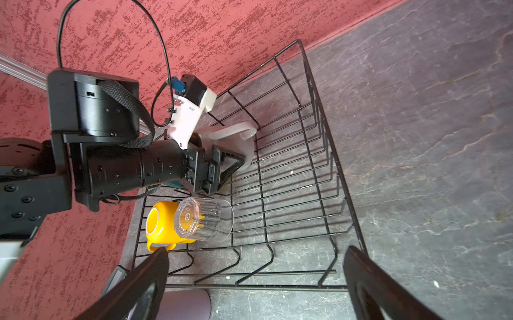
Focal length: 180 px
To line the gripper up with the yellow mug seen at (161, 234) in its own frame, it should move 7.2 inches left and 7.7 inches down.
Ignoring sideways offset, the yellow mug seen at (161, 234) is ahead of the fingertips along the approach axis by 7.4 inches.
